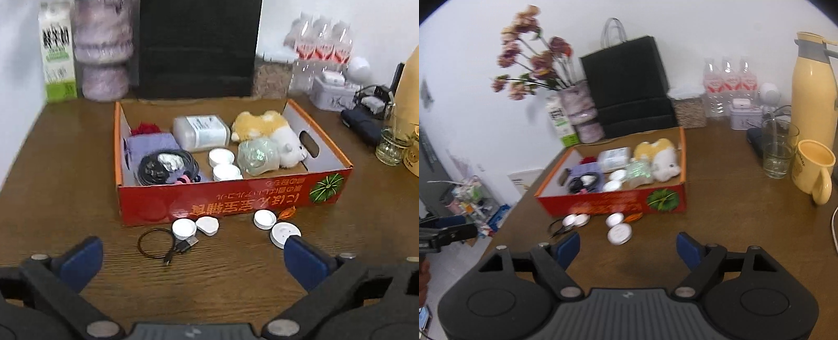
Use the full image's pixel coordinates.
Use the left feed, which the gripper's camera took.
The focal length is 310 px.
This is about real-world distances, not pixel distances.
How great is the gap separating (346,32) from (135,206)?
2.403 ft

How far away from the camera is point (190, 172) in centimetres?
45.6

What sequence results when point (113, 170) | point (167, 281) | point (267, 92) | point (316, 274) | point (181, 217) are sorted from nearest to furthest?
1. point (316, 274)
2. point (167, 281)
3. point (181, 217)
4. point (113, 170)
5. point (267, 92)

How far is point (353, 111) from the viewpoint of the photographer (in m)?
0.70

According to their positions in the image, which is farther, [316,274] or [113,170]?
[113,170]

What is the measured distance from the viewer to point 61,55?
586 millimetres

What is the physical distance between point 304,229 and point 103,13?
1.756 feet

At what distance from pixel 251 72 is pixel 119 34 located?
30.5cm

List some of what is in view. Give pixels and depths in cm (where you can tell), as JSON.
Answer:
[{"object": "red cardboard box", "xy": [230, 201], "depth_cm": 39.2}, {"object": "black paper bag", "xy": [201, 27], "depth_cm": 59.8}, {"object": "brown wooden table", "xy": [65, 151], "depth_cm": 49.8}, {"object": "glass", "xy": [390, 147]}, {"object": "milk carton", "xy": [56, 52], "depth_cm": 57.9}]

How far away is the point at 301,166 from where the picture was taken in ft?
1.71

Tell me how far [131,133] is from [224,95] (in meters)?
0.28

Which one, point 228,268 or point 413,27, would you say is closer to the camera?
point 228,268

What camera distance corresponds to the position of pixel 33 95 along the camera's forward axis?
71.8 cm

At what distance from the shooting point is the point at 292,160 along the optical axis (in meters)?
0.50

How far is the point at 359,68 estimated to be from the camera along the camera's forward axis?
75.8 cm

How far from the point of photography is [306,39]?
2.364 feet

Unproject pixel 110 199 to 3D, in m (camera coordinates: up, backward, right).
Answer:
(-0.042, -0.421, -0.140)

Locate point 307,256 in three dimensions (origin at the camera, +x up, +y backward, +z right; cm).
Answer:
(-3.4, -11.4, 3.9)
